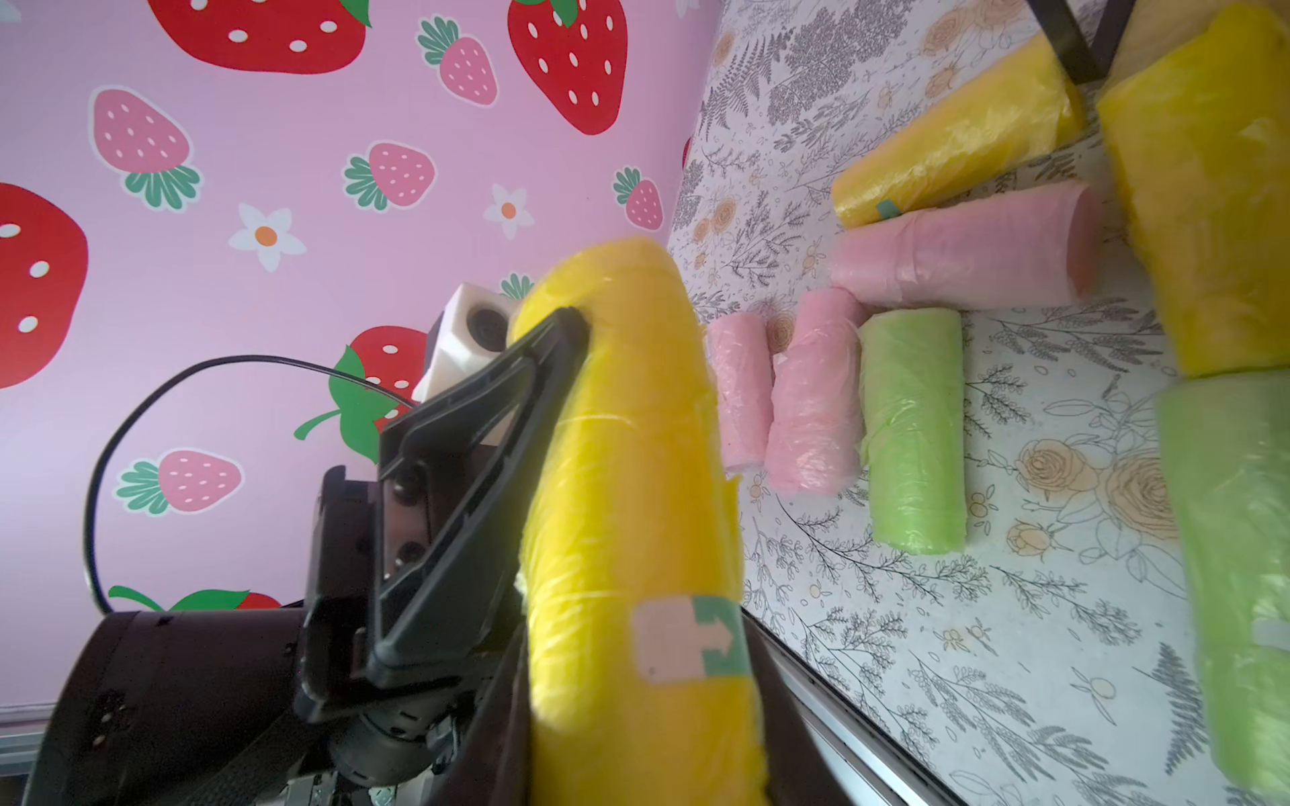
Query: The floor rolls is how far from the camera, in centimetres?
Result: Close to 26.9cm.
Query: The floor rolls — real length, in centimetres?
Result: Somewhere around 13.7cm.
